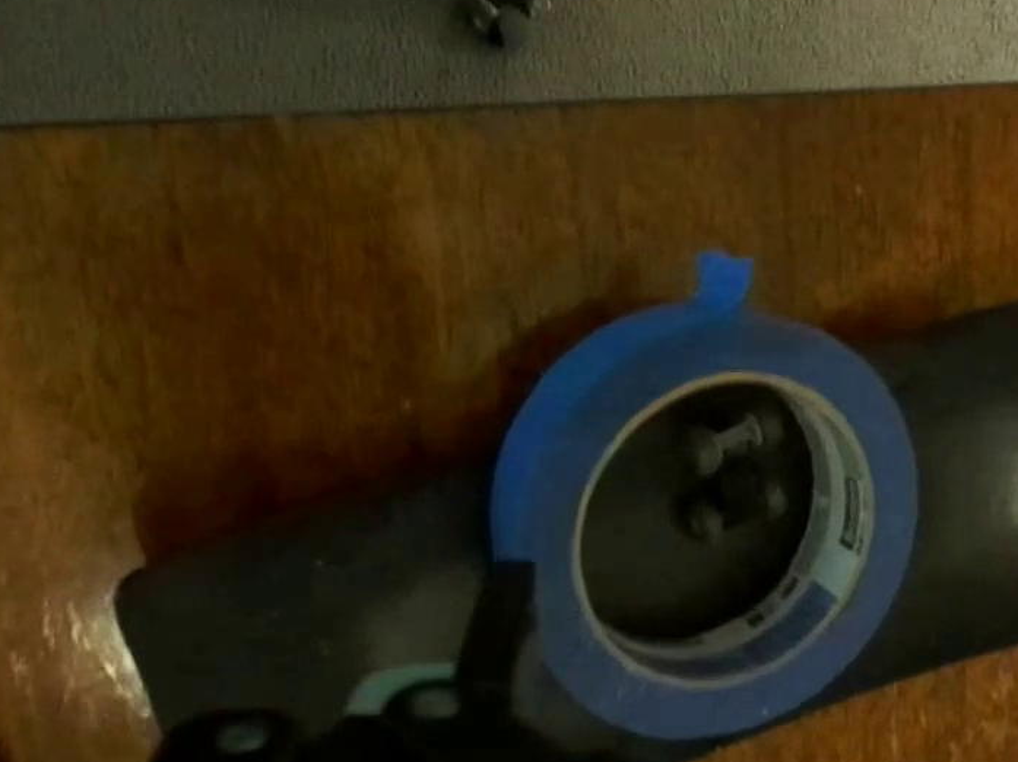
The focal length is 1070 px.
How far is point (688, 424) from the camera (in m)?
0.275
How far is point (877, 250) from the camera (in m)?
0.307
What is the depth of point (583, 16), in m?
1.086
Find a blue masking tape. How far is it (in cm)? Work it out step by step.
Pixel: (681, 346)
Endpoints: (550, 666), (857, 358)
Size in pixels = sqrt((857 - 550)^2 + (666 - 358)^2) = 435 px
True size ≈ 10.5 cm
Depth = focal length * true size / size in pixels = 1070 * 10.5 / 435 = 25.8 cm
